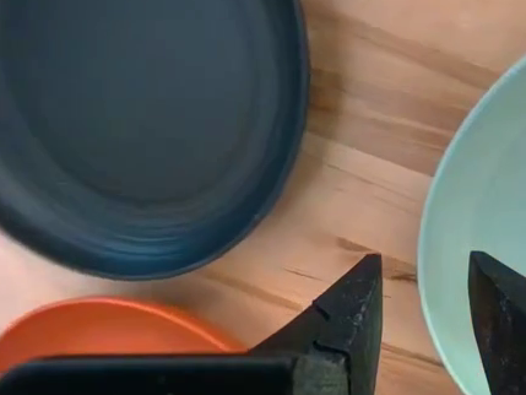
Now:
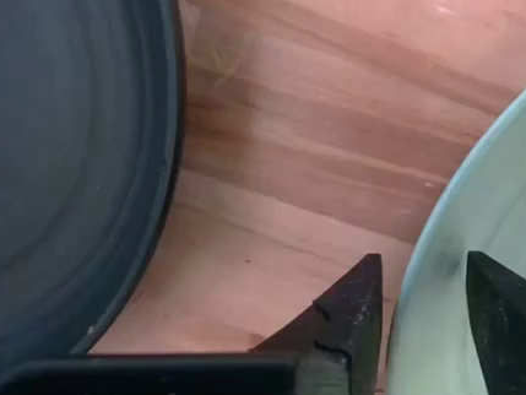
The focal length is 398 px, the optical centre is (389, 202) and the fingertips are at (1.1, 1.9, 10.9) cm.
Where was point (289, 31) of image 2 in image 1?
[368, 43]
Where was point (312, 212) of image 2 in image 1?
[378, 158]
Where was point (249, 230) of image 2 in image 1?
[340, 169]
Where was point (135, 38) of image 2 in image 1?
[280, 51]
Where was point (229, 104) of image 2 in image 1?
[329, 89]
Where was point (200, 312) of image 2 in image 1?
[309, 222]
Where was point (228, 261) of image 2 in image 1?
[328, 189]
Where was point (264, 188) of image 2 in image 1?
[349, 142]
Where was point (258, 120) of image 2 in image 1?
[345, 99]
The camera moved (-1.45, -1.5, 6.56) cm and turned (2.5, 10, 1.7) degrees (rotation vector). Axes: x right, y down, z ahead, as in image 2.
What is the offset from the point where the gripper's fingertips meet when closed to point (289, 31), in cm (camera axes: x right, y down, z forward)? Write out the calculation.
In image 1: (368, 43)
Lens distortion: small
Without the rotation = (368, 43) rotated by (-2.5, -10, -1.7) degrees = (293, 61)
Parallax in y = 61 - 31 = 30 px
Pixels from centre = 61 - 202 = -141 px
Depth = (focal length × move down - pixels from centre × move ahead) / parallax = (398 × (-1.5) - (-141) × 6.56) / 30 = (-597 - (-924.96)) / 30 = 327.96 / 30 = 10.9 cm
Right of the camera = (x - centre x) × depth / focal length = (289 - 389) × 10.9 / 398 = -2.7 cm
Down from the camera = (y - centre y) × depth / focal length = (31 - 202) × 10.9 / 398 = -4.7 cm
Offset = (right, down, depth) - fingertips = (-2.7, -4.7, 10.9) - (1.1, 1.9, 10.9) = (-3.8, -6.6, 0.0) cm
Between the fingers? no
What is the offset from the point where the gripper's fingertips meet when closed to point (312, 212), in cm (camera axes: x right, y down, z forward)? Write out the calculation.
In image 1: (378, 158)
Lens distortion: small
Without the rotation = (378, 158) rotated by (-2.5, -10, -1.7) degrees = (307, 176)
Parallax in y = 176 - 212 = -36 px
Pixels from centre = 176 - 202 = -26 px
Depth = (focal length × move down - pixels from centre × move ahead) / parallax = (398 × (-1.5) - (-26) × 6.56) / (-36) = (-597 - (-170.56)) / (-36) = -426.44 / (-36) = 11.8 cm
Right of the camera = (x - centre x) × depth / focal length = (312 - 389) × 11.8 / 398 = -2.3 cm
Down from the camera = (y - centre y) × depth / focal length = (212 - 202) × 11.8 / 398 = 0.3 cm
Offset = (right, down, depth) - fingertips = (-2.3, 0.3, 11.8) - (1.1, 1.9, 10.9) = (-3.4, -1.6, 0.9) cm
Between the fingers? maybe
